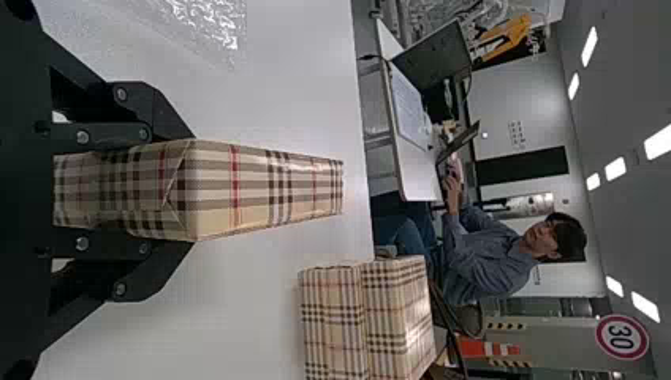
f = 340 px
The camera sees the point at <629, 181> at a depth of four hundred eighty-seven centimetres.
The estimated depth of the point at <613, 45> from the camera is four hundred seventy-seven centimetres.
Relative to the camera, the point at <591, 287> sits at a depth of six hundred forty-seven centimetres.
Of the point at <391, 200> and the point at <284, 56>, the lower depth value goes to the point at <284, 56>.
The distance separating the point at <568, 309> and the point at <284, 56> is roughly eight hundred ten centimetres.
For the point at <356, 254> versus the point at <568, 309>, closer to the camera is the point at <356, 254>.
